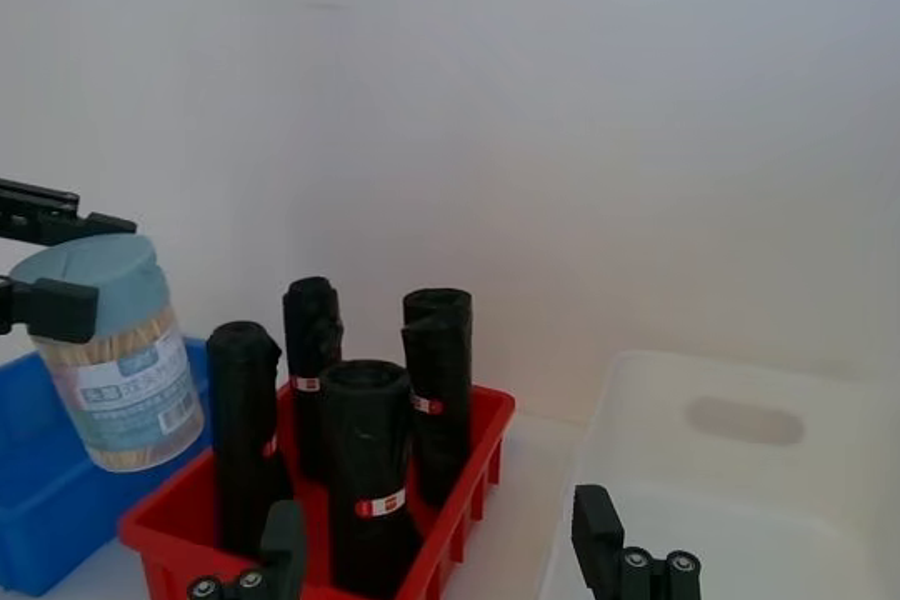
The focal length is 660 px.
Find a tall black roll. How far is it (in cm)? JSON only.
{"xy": [435, 332], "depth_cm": 42.6}
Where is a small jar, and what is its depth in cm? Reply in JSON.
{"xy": [124, 384], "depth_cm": 22.8}
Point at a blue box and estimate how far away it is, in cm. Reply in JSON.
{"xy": [14, 487], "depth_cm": 49.9}
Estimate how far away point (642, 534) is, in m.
0.455
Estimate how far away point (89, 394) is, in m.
0.226
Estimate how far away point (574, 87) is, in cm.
50.1
